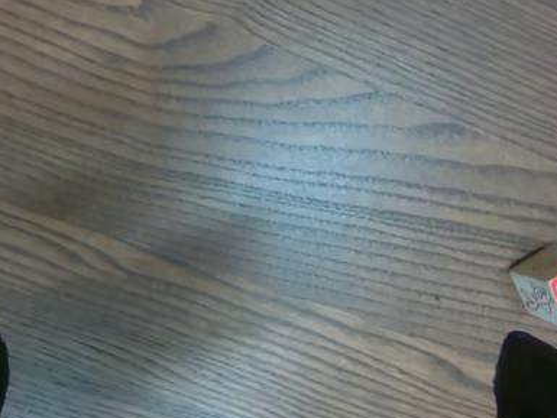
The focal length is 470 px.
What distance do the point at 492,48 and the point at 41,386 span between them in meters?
0.301

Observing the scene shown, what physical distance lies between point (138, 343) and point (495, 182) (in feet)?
0.702

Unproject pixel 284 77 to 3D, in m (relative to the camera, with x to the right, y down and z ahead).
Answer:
(0.003, -0.069, 0.245)

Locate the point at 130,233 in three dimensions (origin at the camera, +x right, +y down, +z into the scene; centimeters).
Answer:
(-7.5, 1.2, 23.5)

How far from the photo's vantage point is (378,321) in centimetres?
26.4

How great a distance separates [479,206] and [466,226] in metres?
0.014

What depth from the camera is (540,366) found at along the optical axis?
85 millimetres

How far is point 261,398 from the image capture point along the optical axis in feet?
0.833

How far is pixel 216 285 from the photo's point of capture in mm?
245

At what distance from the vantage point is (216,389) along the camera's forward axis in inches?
9.80

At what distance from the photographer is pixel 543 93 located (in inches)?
10.82

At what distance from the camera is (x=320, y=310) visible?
257mm

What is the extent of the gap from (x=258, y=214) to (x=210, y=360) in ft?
0.264

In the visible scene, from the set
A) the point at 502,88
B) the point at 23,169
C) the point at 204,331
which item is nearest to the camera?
the point at 23,169

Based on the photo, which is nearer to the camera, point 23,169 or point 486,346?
point 23,169

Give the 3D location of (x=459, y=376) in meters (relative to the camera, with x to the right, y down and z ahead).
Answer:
(0.101, 0.094, 0.276)

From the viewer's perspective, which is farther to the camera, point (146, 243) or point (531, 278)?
point (531, 278)

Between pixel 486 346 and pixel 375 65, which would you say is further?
pixel 486 346

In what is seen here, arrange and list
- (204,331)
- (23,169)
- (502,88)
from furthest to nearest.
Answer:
1. (502,88)
2. (204,331)
3. (23,169)

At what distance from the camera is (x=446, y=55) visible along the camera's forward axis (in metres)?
0.262

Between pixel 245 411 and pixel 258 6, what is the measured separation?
214 millimetres

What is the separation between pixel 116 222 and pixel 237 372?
0.101m

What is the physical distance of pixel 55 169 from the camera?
0.741 feet
